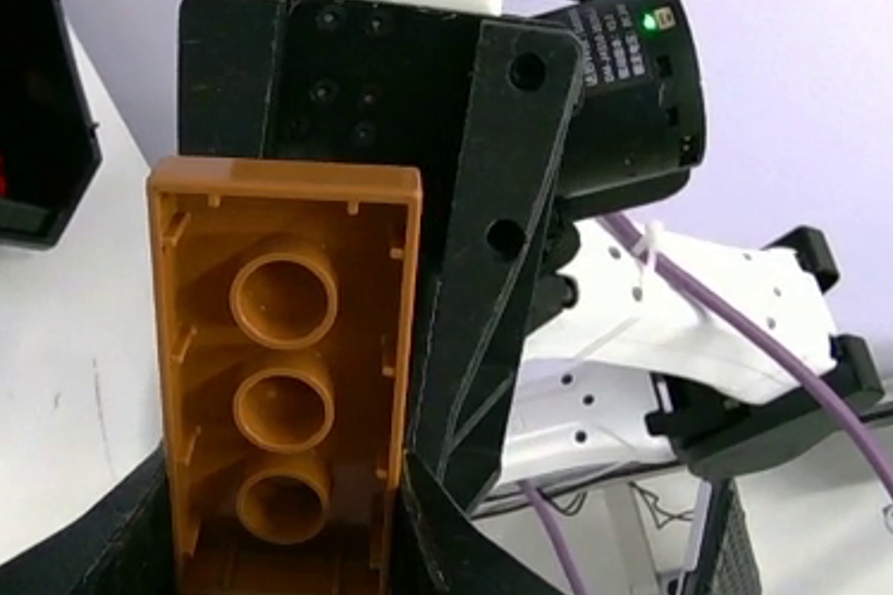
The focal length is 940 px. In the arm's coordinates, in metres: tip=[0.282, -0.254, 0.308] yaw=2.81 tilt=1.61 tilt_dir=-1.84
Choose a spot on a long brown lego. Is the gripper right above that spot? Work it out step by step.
Long brown lego: at (285, 397)
Spot straight below the gripper: left of the picture
Error right in the picture ~ -0.020 m (measured in the arm's xy plane; from this camera angle, the point appears right of the landing spot)
Error up in the picture ~ -0.006 m
Picture right, in the arm's axes = (cos(yaw), sin(yaw)) = (cos(2.81), sin(2.81)) = (-0.946, 0.326)
Picture up, in the arm's axes = (-sin(yaw), cos(yaw)) = (-0.326, -0.946)
Move = error right * picture right + error up * picture up = -0.020 * (-0.946, 0.326) + (-0.006) * (-0.326, -0.946) = (0.021, -0.001) m
Target = tip + move = (0.282, -0.254) + (0.021, -0.001) = (0.303, -0.255) m
Length of the move = sqrt(0.021**2 + (-0.001)**2) = 0.021 m
Lined up (within 0.02 m)? 0.021 >= 0.02, so no
